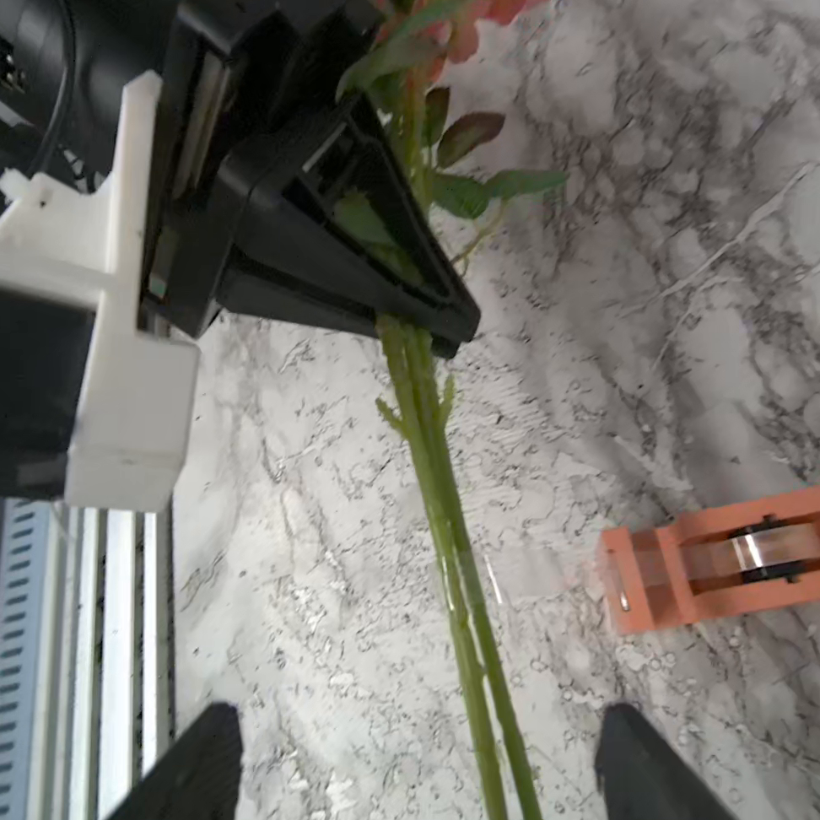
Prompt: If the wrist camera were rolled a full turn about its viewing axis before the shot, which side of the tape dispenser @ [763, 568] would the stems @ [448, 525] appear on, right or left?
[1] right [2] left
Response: [2] left

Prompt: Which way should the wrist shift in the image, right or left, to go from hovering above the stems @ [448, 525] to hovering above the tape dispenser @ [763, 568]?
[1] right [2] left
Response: [1] right

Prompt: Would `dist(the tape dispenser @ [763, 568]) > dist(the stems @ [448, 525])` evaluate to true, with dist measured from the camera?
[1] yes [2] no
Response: [1] yes

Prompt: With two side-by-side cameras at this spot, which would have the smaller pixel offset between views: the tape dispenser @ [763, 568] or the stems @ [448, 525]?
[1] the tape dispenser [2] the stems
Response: [1] the tape dispenser

